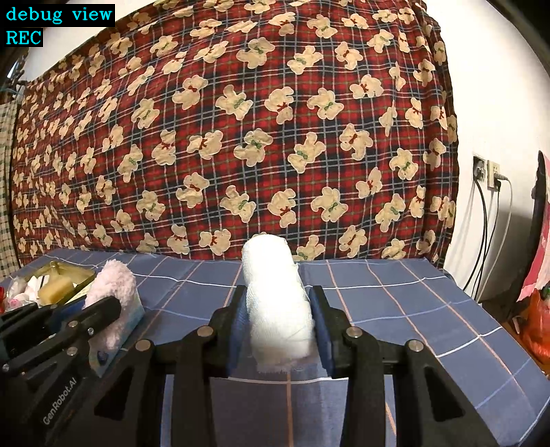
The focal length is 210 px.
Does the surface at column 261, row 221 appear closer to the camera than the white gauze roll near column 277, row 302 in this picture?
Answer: no
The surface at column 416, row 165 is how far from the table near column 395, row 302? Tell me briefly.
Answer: Somewhere around 31.0 centimetres.
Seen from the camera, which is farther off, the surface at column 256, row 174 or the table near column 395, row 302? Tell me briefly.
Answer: The surface at column 256, row 174 is further.
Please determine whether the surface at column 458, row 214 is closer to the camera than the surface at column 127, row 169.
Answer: no
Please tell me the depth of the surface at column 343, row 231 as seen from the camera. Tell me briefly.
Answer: 43.5 centimetres.
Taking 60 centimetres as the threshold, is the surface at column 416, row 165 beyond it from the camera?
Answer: no
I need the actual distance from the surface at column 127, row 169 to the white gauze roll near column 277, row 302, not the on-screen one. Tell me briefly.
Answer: roughly 46.4 centimetres
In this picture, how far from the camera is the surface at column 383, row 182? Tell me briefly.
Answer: It's roughly 39.9 centimetres from the lens.
